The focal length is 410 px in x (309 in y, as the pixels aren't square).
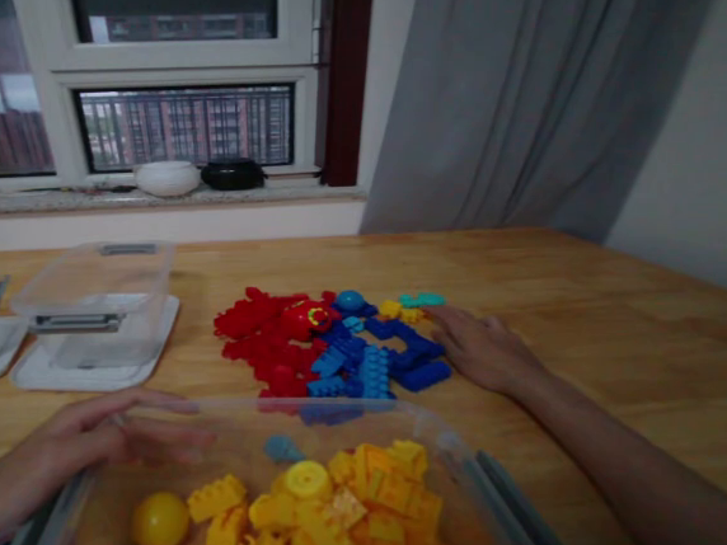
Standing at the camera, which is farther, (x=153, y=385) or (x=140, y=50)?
(x=140, y=50)

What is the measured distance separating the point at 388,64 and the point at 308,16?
0.219 metres

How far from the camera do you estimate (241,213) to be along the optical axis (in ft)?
2.708

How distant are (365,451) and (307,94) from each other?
2.848ft

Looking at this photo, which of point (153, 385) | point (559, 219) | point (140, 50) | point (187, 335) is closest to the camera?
point (153, 385)

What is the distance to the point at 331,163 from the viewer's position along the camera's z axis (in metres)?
0.847

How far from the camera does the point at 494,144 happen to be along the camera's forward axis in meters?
0.893

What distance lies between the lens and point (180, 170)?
2.462 feet

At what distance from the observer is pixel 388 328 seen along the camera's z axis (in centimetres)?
61.1

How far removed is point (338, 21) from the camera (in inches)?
27.16

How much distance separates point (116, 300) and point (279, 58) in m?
0.731

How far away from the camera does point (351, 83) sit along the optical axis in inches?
29.94

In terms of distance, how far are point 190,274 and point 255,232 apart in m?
0.226

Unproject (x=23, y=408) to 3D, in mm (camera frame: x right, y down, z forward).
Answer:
(-340, 193, 372)

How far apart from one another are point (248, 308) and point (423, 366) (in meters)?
0.239

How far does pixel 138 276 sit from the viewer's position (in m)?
0.608

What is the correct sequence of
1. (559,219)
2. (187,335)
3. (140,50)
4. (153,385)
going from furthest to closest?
(559,219), (140,50), (187,335), (153,385)

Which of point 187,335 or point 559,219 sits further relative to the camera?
point 559,219

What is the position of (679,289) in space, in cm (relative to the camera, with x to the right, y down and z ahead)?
(45.1, 1.9, 81.2)

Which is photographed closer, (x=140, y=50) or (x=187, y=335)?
(x=187, y=335)

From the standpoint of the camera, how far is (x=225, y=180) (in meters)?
0.803

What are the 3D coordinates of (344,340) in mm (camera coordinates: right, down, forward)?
(-28, 111, 550)

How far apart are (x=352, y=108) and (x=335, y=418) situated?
708mm
